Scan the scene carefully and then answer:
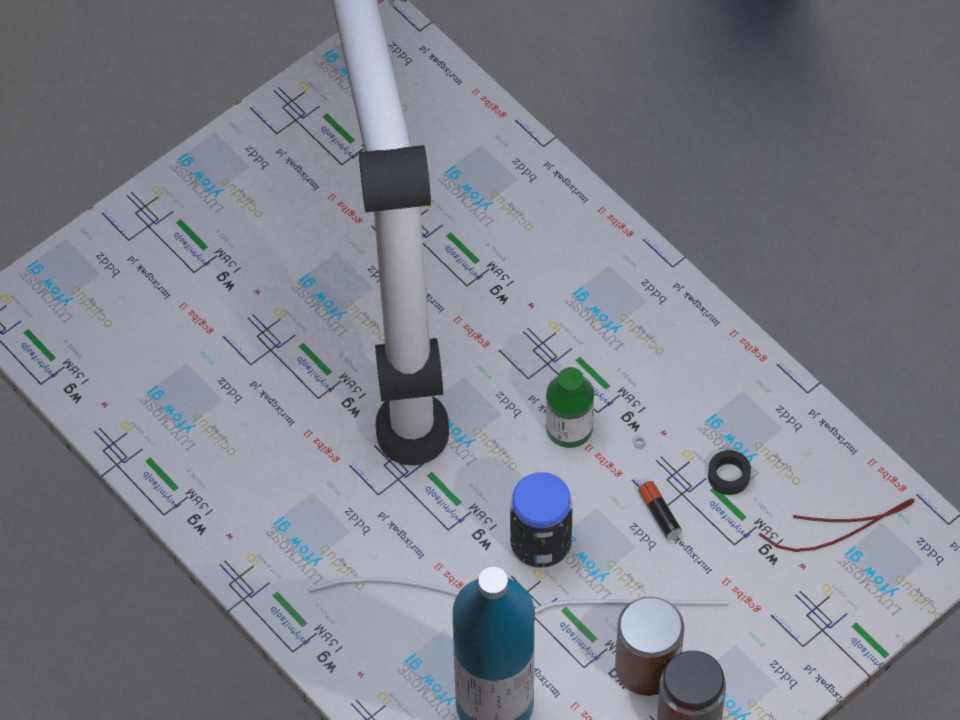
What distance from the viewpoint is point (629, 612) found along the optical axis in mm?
3741

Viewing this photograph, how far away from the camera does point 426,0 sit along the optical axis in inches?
209.29

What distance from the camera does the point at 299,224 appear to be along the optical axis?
13.544ft

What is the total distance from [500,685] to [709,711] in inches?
9.23

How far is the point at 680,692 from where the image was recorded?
12.120 ft

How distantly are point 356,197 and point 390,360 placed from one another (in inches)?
15.46

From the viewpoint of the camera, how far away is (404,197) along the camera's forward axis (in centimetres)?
359.6

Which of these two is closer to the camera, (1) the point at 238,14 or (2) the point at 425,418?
(2) the point at 425,418

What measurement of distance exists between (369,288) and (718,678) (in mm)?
698

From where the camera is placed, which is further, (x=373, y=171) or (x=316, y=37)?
(x=316, y=37)

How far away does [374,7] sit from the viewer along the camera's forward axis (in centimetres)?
377.1

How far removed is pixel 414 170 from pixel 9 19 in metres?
1.87

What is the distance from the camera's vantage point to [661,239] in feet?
13.49

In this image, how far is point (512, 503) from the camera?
3.83 meters

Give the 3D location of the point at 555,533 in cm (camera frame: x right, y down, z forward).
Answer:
(8.5, 19.5, 381.9)

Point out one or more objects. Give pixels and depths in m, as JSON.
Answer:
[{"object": "bottle", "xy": [569, 408], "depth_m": 3.897}]

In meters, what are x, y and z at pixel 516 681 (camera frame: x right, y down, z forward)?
(0.039, 0.348, 3.670)

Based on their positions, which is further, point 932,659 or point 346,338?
point 932,659
